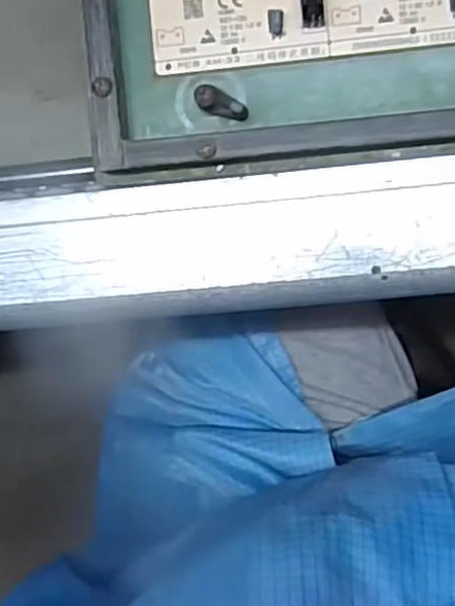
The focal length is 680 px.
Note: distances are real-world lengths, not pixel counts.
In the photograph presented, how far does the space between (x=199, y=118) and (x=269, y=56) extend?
3.5 cm

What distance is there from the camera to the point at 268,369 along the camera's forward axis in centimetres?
46.4

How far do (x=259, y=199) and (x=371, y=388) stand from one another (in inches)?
11.02

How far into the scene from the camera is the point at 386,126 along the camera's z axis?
0.763 ft

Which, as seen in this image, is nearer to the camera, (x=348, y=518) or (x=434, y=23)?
(x=434, y=23)

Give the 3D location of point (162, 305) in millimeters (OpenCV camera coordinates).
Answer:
(-24, 0, 251)

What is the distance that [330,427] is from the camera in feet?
1.54

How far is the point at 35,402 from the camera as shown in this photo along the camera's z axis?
1167mm

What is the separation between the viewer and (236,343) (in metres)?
0.47

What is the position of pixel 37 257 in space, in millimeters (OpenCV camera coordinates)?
(-70, -18, 254)

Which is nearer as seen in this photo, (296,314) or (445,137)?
(445,137)

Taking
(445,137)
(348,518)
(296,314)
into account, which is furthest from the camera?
(296,314)

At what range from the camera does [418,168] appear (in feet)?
0.78

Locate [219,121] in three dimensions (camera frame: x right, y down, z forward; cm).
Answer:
(-0.3, -6.9, 25.0)

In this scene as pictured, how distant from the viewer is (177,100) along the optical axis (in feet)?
0.83

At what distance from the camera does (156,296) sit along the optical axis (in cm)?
25.0

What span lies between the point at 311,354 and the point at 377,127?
268 mm

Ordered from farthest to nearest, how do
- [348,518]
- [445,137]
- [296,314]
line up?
[296,314]
[348,518]
[445,137]

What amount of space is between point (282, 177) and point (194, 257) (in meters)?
0.04

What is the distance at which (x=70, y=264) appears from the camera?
0.25 metres

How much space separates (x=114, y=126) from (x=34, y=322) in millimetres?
80

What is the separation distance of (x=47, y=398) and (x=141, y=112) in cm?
97.8
